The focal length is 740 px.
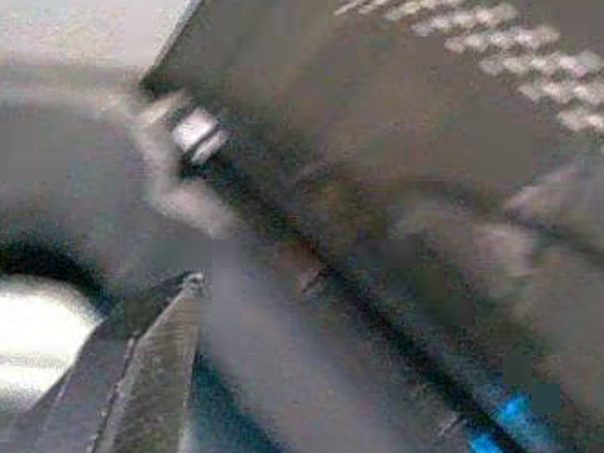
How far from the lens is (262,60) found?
1.309 ft

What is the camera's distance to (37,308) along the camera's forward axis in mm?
356

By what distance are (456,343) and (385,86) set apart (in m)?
0.130

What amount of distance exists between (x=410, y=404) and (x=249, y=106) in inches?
7.05

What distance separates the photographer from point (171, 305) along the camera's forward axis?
0.322 feet

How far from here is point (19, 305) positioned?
0.354m

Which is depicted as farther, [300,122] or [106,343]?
[300,122]

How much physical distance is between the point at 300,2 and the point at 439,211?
135mm

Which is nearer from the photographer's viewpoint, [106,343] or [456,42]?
[106,343]

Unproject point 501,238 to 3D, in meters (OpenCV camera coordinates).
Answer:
(0.091, 0.005, 0.330)

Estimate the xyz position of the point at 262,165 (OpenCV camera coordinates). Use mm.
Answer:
(-21, -32, 390)

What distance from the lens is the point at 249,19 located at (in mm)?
399

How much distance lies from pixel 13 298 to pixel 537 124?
25.4 cm

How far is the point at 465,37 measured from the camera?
332 mm

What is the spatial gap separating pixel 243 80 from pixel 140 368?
1.083 feet

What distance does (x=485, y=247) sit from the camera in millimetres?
335

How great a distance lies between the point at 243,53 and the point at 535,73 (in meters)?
0.164

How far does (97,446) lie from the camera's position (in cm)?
7.7

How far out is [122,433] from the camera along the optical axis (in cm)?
8.1

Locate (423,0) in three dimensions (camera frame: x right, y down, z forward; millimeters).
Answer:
(58, -108, 344)
